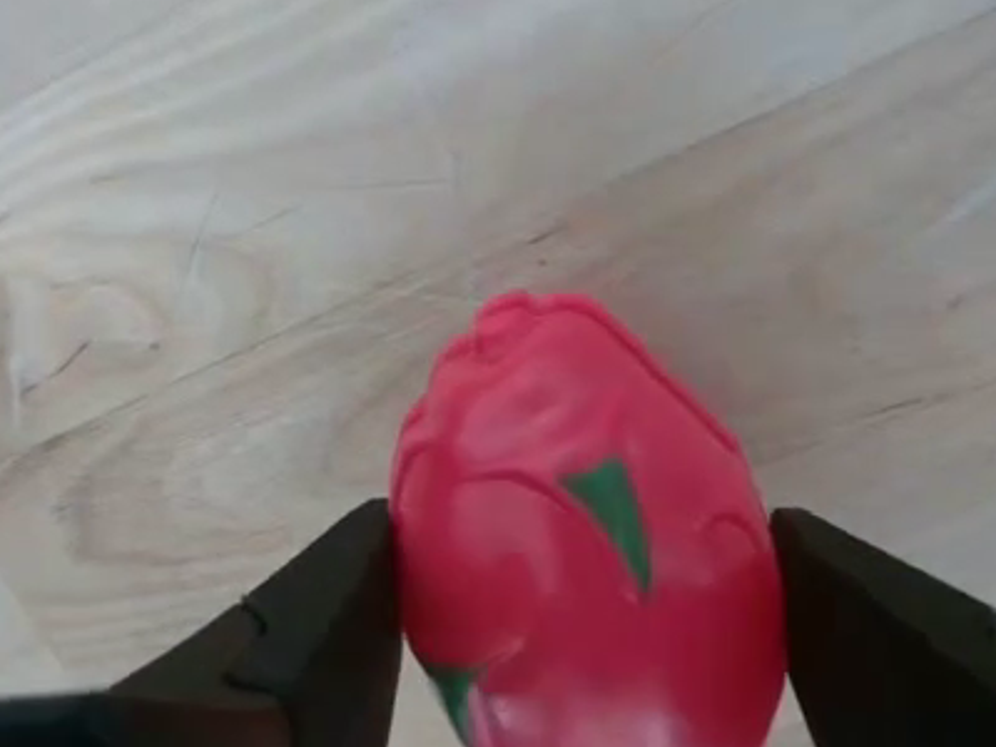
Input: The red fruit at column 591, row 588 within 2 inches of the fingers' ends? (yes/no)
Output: Yes
